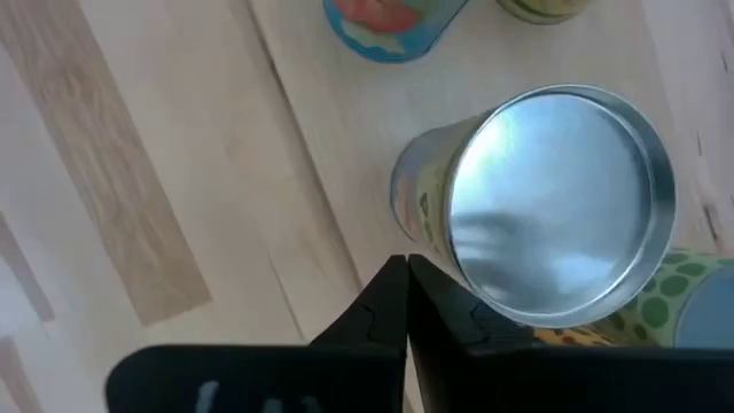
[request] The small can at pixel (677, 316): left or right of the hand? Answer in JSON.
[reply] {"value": "right"}
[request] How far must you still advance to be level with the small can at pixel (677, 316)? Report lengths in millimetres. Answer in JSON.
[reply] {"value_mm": 39}
